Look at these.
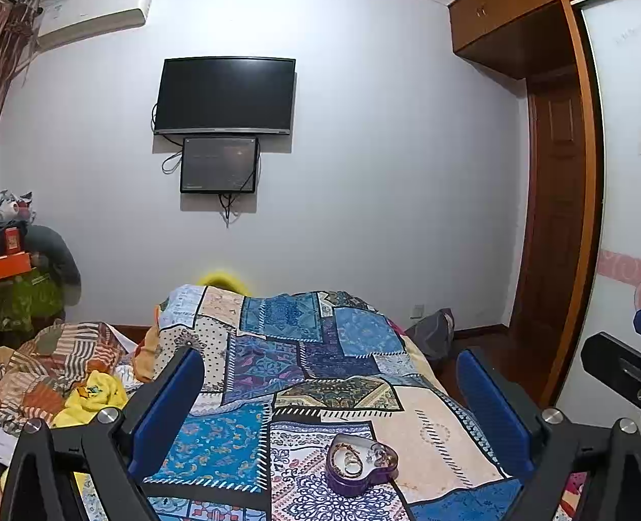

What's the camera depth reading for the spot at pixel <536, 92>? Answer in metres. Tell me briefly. Close to 1.64 meters.
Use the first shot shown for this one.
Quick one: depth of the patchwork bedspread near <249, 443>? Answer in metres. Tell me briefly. Somewhere near 0.41 meters.
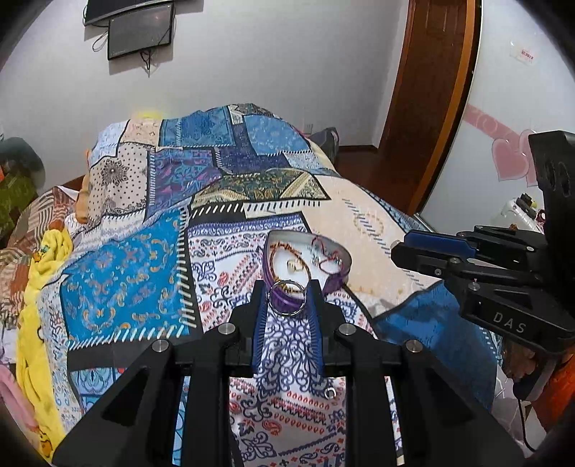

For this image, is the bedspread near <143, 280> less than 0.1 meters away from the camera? No.
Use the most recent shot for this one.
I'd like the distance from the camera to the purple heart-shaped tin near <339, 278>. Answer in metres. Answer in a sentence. Its depth is about 0.23 meters.
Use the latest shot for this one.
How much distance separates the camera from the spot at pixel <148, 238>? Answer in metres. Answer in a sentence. The depth is 0.27 meters.
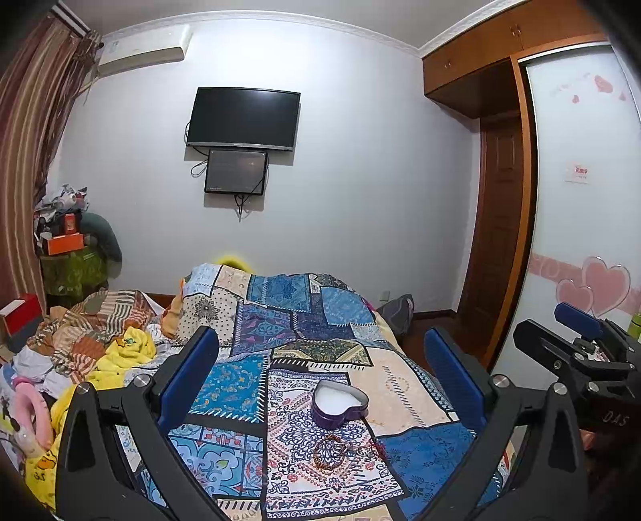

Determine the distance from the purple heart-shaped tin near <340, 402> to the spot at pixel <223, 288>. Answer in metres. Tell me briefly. 0.63 meters
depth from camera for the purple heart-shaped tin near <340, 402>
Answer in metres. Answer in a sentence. I'd estimate 0.37 meters.
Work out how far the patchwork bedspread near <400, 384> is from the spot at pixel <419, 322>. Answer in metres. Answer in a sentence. They're about 1.81 meters apart.
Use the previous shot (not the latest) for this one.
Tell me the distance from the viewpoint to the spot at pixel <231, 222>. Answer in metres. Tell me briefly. Roughly 0.30 meters from the viewpoint.
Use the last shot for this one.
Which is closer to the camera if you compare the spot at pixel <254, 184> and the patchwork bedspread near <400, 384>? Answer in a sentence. The patchwork bedspread near <400, 384> is closer to the camera.
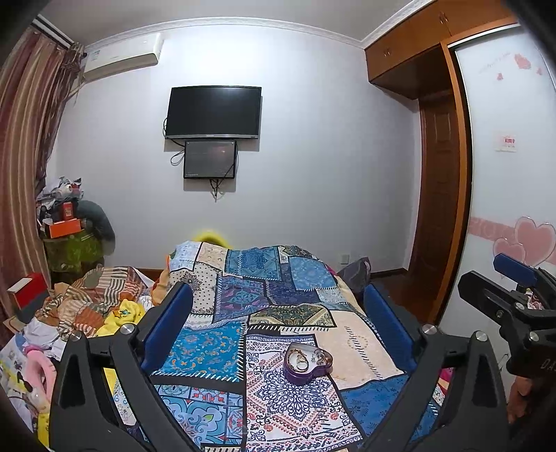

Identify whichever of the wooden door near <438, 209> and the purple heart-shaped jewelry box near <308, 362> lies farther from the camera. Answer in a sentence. It's the wooden door.
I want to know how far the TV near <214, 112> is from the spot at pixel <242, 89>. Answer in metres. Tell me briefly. Straight line: 0.29 meters.
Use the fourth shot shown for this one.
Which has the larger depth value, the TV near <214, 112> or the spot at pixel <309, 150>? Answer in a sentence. That's the spot at pixel <309, 150>.
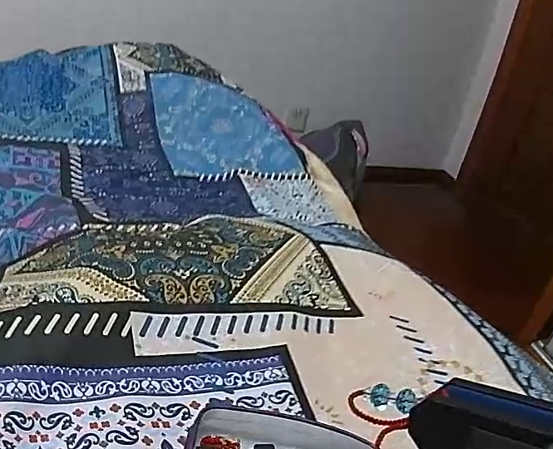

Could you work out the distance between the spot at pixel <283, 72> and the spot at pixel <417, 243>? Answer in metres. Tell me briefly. Around 0.75 meters.
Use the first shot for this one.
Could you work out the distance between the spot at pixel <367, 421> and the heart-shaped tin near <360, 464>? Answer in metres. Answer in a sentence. I get 0.12 meters.
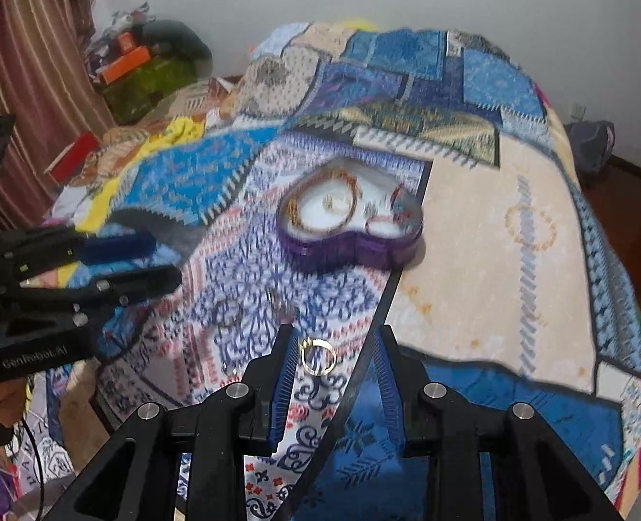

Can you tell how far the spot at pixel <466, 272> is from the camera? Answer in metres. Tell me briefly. Somewhere near 0.19 meters.
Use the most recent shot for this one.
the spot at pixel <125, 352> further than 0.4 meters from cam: No.
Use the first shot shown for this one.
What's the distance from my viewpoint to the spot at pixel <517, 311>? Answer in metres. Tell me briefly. 1.98 meters, roughly.
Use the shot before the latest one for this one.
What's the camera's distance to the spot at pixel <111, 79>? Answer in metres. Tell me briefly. Looks like 0.69 meters.
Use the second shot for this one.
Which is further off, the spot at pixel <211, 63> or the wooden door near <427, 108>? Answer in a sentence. The more distant is the wooden door near <427, 108>.
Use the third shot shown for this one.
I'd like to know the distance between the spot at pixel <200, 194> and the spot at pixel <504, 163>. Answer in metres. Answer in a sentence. It's about 2.43 meters.
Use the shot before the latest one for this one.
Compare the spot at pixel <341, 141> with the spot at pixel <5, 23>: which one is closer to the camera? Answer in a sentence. The spot at pixel <5, 23> is the nearer one.
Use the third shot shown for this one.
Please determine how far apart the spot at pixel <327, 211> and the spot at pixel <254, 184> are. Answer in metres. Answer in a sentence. My estimate is 0.54 meters.
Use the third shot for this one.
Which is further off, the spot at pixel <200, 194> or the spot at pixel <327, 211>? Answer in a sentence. That's the spot at pixel <327, 211>.
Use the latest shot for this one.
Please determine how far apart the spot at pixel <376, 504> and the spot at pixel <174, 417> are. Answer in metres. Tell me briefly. Approximately 0.09 meters.
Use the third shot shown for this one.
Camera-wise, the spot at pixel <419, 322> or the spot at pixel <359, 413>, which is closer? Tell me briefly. The spot at pixel <359, 413>.
